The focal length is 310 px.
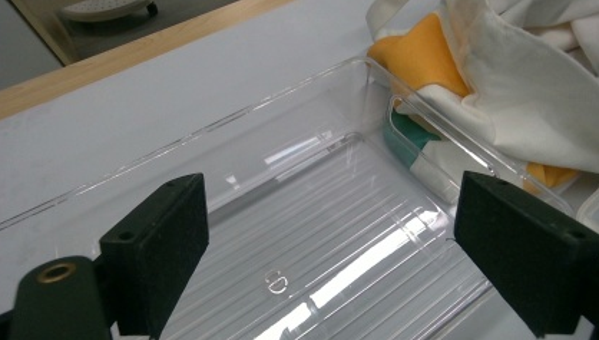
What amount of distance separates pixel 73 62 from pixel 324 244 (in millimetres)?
1504

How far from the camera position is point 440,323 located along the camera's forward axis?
185 mm

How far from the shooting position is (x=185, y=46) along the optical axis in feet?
1.248

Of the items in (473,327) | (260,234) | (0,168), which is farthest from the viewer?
(0,168)

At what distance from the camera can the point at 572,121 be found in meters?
0.191

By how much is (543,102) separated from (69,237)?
347 millimetres

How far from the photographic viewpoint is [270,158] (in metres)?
0.269

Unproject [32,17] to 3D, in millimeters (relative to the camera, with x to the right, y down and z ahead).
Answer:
(-923, -525, 1071)

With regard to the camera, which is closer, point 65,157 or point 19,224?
point 19,224

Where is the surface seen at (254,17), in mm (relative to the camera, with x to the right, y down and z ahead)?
(-59, -200, 408)

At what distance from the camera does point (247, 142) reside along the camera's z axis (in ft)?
0.924

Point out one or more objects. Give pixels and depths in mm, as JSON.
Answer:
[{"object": "tray floor", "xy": [297, 235], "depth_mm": 225}]

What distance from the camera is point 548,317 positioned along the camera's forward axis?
66 millimetres

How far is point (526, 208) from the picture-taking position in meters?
0.072

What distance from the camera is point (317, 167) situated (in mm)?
259

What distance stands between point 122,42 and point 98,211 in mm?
1603

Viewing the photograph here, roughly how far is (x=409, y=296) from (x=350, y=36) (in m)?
0.293

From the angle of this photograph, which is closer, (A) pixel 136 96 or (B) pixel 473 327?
(B) pixel 473 327
